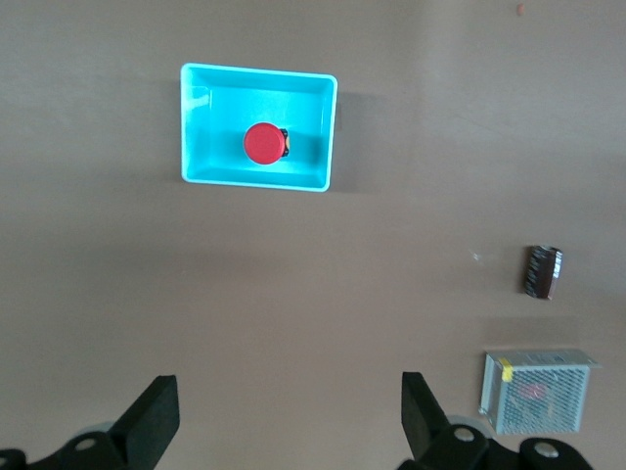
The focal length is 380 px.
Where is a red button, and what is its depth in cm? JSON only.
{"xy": [265, 144], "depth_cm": 35.3}
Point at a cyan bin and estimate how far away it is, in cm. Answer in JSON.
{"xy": [210, 98], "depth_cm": 41.5}
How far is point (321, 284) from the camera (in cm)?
47.2
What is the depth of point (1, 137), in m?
0.42
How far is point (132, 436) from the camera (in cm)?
11.4
